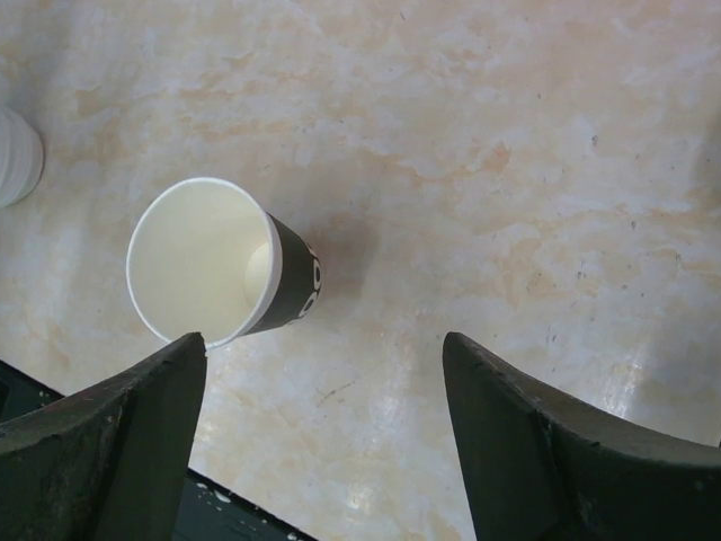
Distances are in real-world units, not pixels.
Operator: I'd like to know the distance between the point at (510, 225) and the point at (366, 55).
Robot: 0.160 m
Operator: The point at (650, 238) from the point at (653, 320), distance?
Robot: 0.048 m
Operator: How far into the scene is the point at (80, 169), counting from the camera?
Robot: 0.413 m
